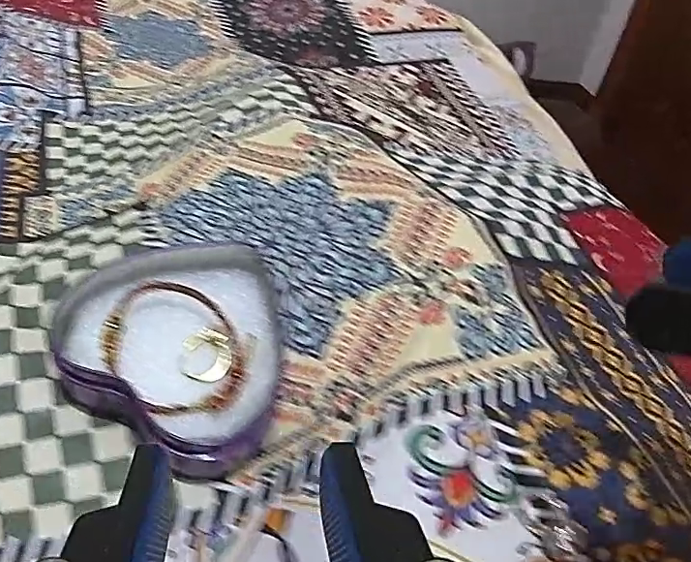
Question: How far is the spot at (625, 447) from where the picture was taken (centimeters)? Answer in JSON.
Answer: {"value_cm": 24}

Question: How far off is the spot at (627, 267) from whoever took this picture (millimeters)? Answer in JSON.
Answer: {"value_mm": 367}

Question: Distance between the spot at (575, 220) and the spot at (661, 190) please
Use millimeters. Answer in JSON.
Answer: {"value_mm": 1785}

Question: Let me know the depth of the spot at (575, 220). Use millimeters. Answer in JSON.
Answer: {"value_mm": 393}

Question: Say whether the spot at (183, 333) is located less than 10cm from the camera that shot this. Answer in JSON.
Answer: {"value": false}

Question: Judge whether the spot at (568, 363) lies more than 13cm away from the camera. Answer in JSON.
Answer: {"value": true}

